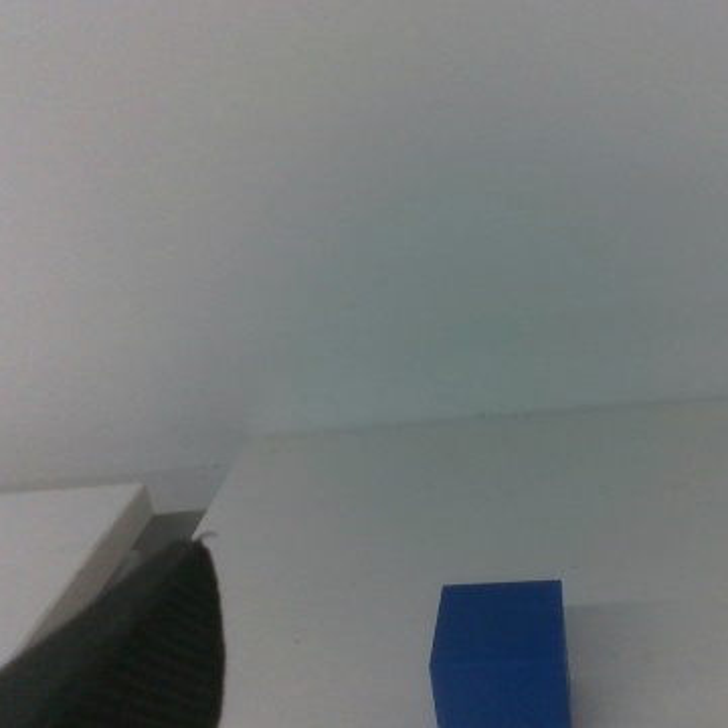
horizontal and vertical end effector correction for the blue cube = Right 0.01 m and down 0.15 m
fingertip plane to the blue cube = 0.18 m
